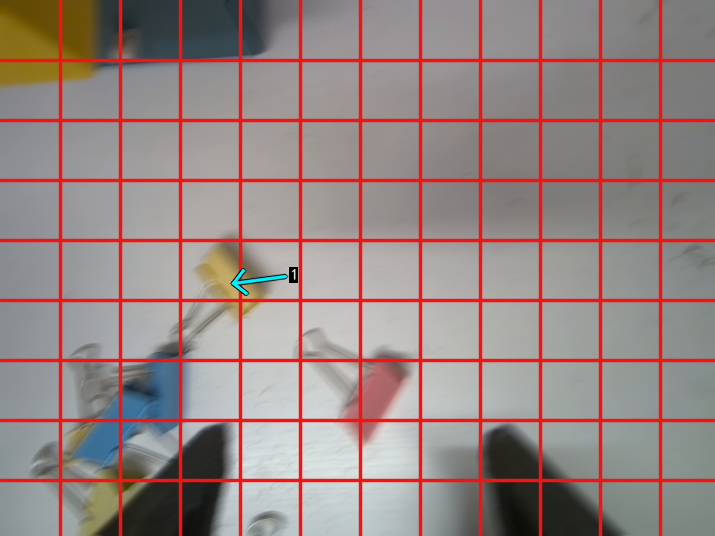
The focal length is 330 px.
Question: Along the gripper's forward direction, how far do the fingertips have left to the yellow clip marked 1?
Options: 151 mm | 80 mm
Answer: 151 mm

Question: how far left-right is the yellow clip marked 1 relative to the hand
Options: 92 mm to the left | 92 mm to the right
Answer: 92 mm to the left

